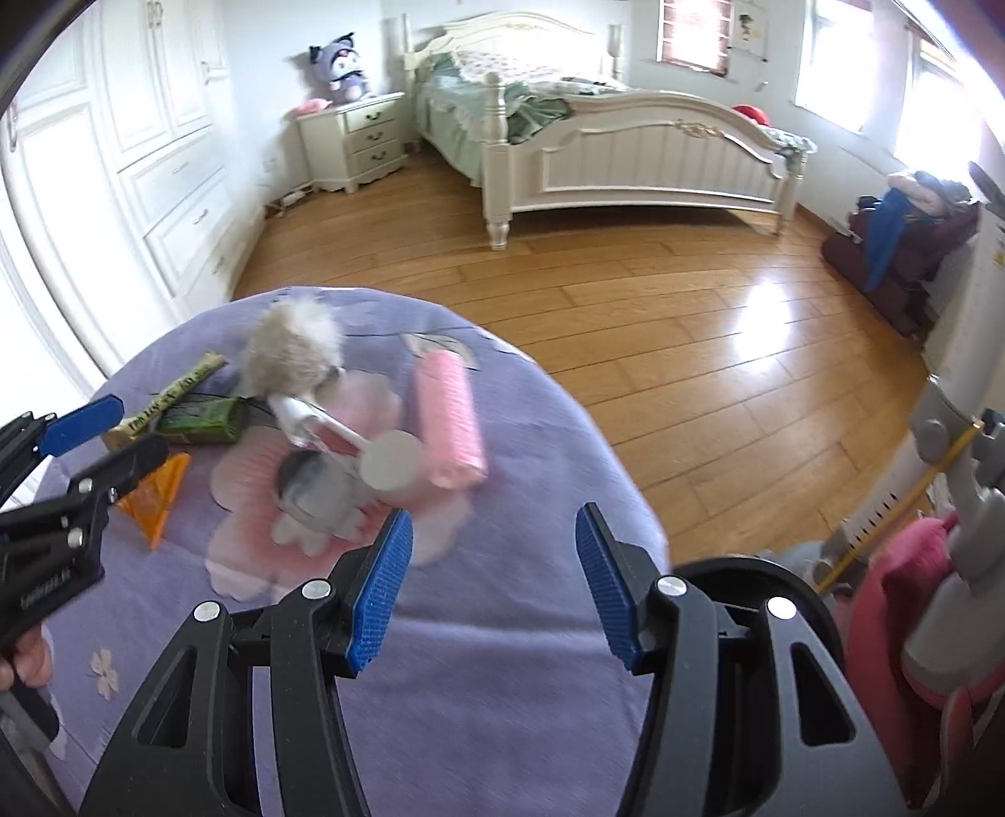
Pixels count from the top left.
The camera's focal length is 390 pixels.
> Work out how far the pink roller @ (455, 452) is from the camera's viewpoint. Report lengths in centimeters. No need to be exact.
Approximately 18cm.
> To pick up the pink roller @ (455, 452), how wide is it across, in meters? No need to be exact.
Approximately 0.03m.
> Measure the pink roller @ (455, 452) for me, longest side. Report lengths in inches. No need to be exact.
Approximately 3in.
